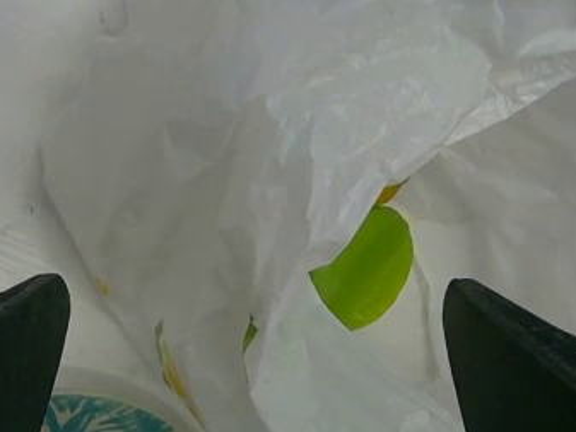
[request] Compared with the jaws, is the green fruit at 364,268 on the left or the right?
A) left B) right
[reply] B)
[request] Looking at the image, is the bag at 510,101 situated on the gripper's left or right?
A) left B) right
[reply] B)
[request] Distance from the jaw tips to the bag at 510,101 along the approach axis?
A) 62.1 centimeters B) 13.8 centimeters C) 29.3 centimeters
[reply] B)
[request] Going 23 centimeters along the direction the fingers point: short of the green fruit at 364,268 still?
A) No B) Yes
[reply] A)
